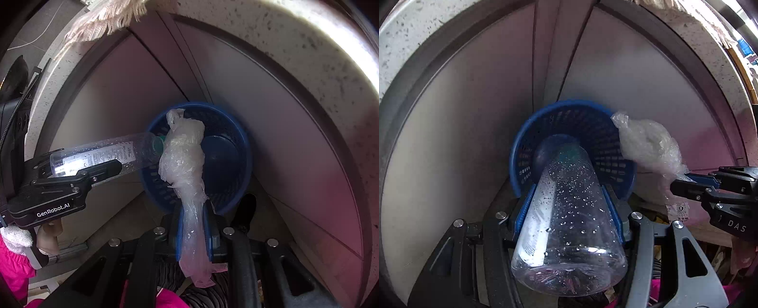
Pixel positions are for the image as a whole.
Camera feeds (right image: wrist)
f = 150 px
<question>The surface at (454, 167) further away than the surface at (488, 64)? Answer in JSON.</question>
<answer>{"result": true}</answer>
<question>what is distance of the surface at (651, 96) to the camera
Give it in cm. Answer in JSON.</question>
<answer>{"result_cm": 20.0}</answer>
<question>How far from the camera would you say the surface at (482, 46) is? Give it in cm. Answer in JSON.</question>
<answer>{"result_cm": 9.4}</answer>
